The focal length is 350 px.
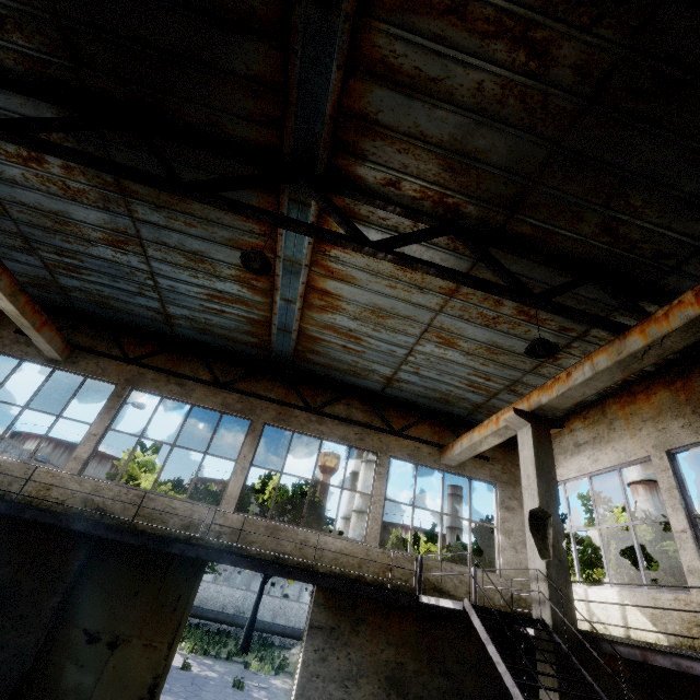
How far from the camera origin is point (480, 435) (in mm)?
9469

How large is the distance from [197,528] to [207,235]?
729 centimetres

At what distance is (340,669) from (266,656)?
17499 millimetres

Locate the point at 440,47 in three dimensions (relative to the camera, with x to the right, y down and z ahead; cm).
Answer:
(115, -384, 444)

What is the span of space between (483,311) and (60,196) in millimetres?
9607

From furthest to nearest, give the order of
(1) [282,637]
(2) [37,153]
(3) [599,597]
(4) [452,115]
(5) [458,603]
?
(1) [282,637]
(3) [599,597]
(2) [37,153]
(5) [458,603]
(4) [452,115]

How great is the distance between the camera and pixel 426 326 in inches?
348

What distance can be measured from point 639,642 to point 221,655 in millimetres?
21787

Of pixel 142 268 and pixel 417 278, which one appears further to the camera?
pixel 142 268

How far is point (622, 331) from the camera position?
19.4 feet

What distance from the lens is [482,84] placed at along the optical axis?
4656mm

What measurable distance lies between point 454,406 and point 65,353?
12.2m

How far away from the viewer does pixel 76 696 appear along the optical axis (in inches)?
287

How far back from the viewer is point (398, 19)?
4.31 m

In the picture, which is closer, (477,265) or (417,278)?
(477,265)

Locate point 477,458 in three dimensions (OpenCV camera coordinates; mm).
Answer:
(4298, 3671, 11805)

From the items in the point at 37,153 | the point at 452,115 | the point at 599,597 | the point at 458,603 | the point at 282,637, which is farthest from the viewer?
the point at 282,637

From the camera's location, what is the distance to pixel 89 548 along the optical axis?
27.6 ft

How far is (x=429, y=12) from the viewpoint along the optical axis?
13.8ft

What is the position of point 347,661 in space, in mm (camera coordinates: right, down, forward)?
(-65, 7397, 8320)

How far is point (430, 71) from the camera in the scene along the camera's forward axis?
4660 millimetres

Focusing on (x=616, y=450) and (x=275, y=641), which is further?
(x=275, y=641)

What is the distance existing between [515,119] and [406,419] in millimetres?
9026
